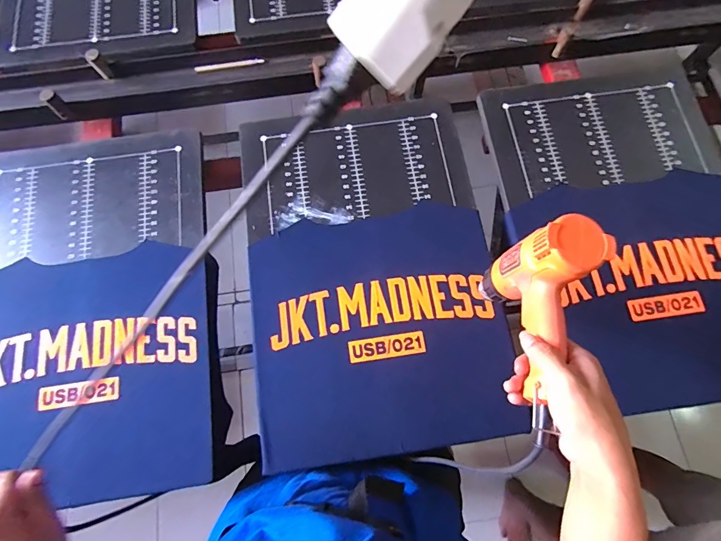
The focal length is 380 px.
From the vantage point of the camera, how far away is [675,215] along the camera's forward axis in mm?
662

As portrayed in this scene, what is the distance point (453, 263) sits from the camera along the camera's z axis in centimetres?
64.5

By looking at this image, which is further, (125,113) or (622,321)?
(125,113)

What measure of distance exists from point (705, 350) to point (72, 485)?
0.998 m

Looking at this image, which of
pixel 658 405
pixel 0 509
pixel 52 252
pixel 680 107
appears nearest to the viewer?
pixel 0 509

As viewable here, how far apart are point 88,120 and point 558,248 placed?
2.808 ft

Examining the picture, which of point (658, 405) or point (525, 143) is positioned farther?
point (525, 143)

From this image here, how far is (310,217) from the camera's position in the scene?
657mm

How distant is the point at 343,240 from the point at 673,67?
0.750m

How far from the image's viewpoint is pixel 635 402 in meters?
0.574

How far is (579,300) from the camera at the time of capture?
619 mm

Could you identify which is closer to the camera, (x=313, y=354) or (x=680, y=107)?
(x=313, y=354)

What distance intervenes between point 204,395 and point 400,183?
1.556 feet

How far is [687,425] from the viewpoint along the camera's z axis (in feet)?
5.038

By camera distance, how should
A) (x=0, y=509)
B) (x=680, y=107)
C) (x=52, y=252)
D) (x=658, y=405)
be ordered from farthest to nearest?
(x=680, y=107) → (x=52, y=252) → (x=658, y=405) → (x=0, y=509)

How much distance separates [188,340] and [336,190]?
0.352m

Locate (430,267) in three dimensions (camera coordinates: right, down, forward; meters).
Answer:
(0.121, -0.006, 0.648)

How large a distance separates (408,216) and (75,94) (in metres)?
0.667

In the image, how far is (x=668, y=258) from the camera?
640mm

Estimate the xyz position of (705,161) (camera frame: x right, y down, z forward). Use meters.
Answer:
(0.631, -0.199, 0.688)

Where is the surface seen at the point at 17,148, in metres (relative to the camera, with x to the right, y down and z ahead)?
(-0.680, -0.241, 0.746)

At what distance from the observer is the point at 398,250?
0.652 metres

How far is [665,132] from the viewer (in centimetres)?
70.6
